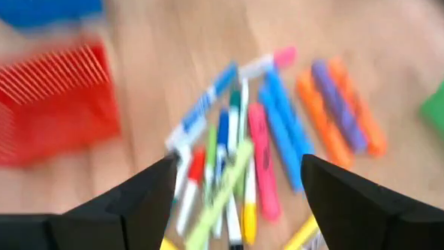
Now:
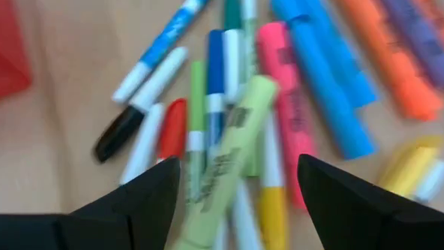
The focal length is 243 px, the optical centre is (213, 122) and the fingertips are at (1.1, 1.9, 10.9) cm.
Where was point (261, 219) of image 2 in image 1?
[243, 218]
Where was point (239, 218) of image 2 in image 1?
[230, 216]
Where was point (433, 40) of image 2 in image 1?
[352, 120]
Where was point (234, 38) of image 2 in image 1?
[235, 114]
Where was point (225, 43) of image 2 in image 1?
[229, 117]
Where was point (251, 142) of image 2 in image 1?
[239, 175]
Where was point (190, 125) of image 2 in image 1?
[206, 164]
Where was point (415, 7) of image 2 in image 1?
[343, 99]
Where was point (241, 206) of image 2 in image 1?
[231, 209]
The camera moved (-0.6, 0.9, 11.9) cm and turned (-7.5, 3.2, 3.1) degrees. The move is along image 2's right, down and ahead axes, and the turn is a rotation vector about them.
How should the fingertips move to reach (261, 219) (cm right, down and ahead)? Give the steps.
Match in image 1: (243, 218)
Lens distortion: small
With the camera's turn undone = (243, 218) rotated by (7.5, -3.2, -3.1) degrees = (232, 181)
Disparity in y = 181 - 219 = -38 px
Pixels from centre = 181 - 122 = 59 px
Depth = (focal length * move down - pixels from centre * move ahead) / disparity = (243 * 0.9 - 59 * 11.9) / (-38) = (218.7 - 702.1) / (-38) = -483.4 / (-38) = 12.7 cm
Right of the camera = (x - centre x) * depth / focal length = (261 - 213) * 12.7 / 243 = 2.5 cm
Down from the camera = (y - centre y) * depth / focal length = (219 - 122) * 12.7 / 243 = 5.1 cm
From the fingertips = (right, down, depth) - fingertips = (2.5, 5.1, 12.7) - (1.1, 1.9, 10.9) = (1.4, 3.2, 1.8) cm
Would closing now pinch that exact spot? no
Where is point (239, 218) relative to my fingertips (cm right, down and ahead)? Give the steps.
Match in image 1: (230, 216)
Lens distortion: small
With the camera's turn undone = (230, 216) rotated by (7.5, -3.2, -3.1) degrees = (220, 180)
Disparity in y = 180 - 218 = -38 px
Pixels from centre = 180 - 122 = 58 px
Depth = (focal length * move down - pixels from centre * move ahead) / disparity = (243 * 0.9 - 58 * 11.9) / (-38) = (218.7 - 690.2) / (-38) = -471.5 / (-38) = 12.4 cm
Right of the camera = (x - centre x) * depth / focal length = (239 - 213) * 12.4 / 243 = 1.3 cm
Down from the camera = (y - centre y) * depth / focal length = (218 - 122) * 12.4 / 243 = 4.9 cm
From the fingertips = (right, down, depth) - fingertips = (1.3, 4.9, 12.4) - (1.1, 1.9, 10.9) = (0.2, 3.0, 1.5) cm
Would closing now pinch that exact spot? no
